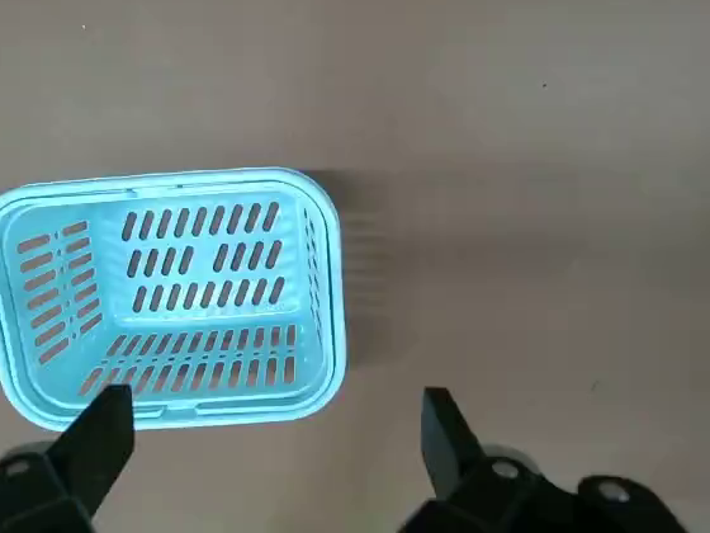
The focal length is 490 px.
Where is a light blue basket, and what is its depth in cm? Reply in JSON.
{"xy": [187, 288], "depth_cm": 62.2}
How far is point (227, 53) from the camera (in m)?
0.567
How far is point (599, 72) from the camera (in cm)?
56.9
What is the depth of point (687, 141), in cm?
58.4
